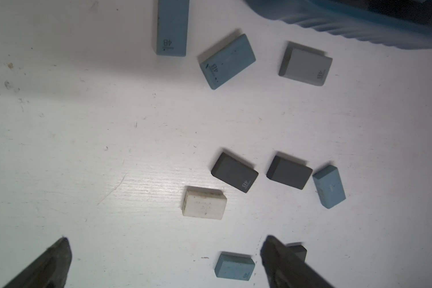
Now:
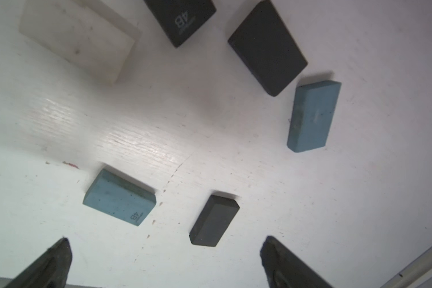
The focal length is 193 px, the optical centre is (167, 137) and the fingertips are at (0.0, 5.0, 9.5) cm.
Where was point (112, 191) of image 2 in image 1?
[230, 266]
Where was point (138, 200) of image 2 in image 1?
[244, 266]
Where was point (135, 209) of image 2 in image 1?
[244, 272]
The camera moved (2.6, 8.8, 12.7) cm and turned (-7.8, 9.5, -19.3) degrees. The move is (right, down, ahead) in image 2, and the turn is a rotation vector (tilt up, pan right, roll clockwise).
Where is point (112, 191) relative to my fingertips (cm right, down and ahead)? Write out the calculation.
In image 1: (230, 266)
Lens distortion: small, but non-square pixels can throw off triangulation
Depth by eye ≈ 12.7 cm
Right of the camera ≈ -3.6 cm
Down from the camera ≈ 3.3 cm
From the fingertips = (right, down, depth) - fingertips = (-3.6, 3.3, 12.7) - (0.0, 5.0, 9.5) = (-3.6, -1.7, 3.2) cm
Between the fingers? no
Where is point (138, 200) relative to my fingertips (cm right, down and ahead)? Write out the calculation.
In image 1: (244, 266)
Lens distortion: small, but non-square pixels can throw off triangulation
Depth by eye ≈ 13.4 cm
Right of the camera ≈ -2.0 cm
Down from the camera ≈ 4.1 cm
From the fingertips = (right, down, depth) - fingertips = (-2.0, 4.1, 13.4) - (0.0, 5.0, 9.5) = (-2.0, -0.9, 3.9) cm
Between the fingers? no
